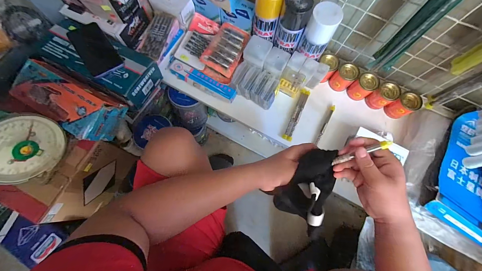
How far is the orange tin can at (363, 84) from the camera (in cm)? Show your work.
Edge pixels: (375, 74), (351, 99)
Real span ≈ 9.5 cm
Span in the image = √((375 - 351)² + (99 - 74)²) = 35 px
Focal length ≈ 210 px
Distance from the camera = focal length × real span / span in the image = 210 × 9.5 / 35 = 57.0 cm
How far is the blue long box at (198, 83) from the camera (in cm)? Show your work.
Edge pixels: (169, 64), (234, 98)
Real span ≈ 21.1 cm
Span in the image = √((234 - 169)² + (98 - 64)²) = 73 px
Distance from the camera = focal length × real span / span in the image = 210 × 21.1 / 73 = 60.7 cm
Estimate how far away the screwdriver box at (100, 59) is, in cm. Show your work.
Edge pixels: (50, 29), (152, 92)
Real span ≈ 31.1 cm
Span in the image = √((152 - 50)² + (92 - 29)²) = 120 px
Distance from the camera = focal length × real span / span in the image = 210 × 31.1 / 120 = 54.4 cm
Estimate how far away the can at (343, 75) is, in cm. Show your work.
Edge pixels: (331, 89), (355, 65)
Real span ≈ 9.3 cm
Span in the image = √((355 - 331)² + (89 - 65)²) = 34 px
Distance from the camera = focal length × real span / span in the image = 210 × 9.3 / 34 = 57.4 cm
